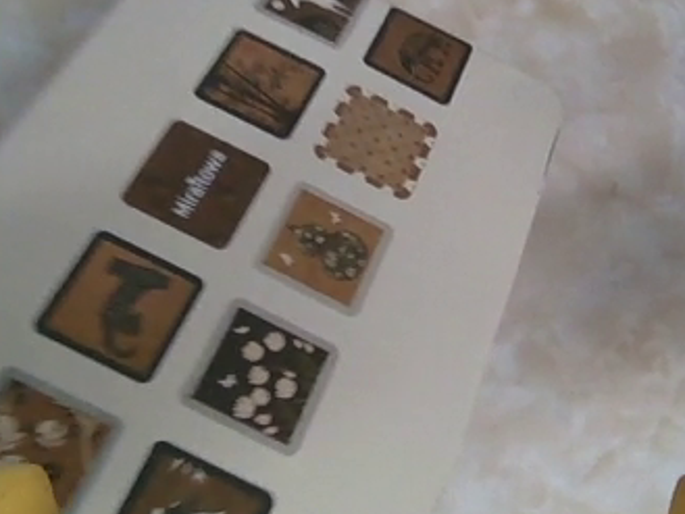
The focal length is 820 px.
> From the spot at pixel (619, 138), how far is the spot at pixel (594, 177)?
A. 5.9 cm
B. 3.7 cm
B
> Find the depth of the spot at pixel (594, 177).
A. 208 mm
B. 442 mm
B
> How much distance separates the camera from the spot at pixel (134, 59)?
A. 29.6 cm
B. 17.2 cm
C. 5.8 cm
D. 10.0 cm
A
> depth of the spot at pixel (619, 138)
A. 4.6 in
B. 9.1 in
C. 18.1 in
C
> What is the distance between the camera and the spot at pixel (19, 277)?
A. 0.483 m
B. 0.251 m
B
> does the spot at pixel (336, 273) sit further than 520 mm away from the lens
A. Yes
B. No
B
